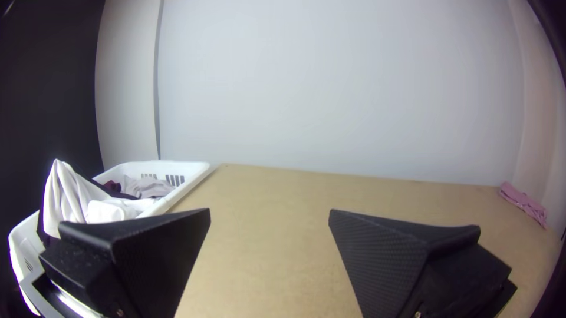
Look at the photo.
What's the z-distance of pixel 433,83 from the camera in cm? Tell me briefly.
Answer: Roughly 49.4cm.
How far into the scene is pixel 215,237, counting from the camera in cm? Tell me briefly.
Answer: Roughly 29.2cm.
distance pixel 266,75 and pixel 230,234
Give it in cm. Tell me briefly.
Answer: They're about 51.8cm apart.
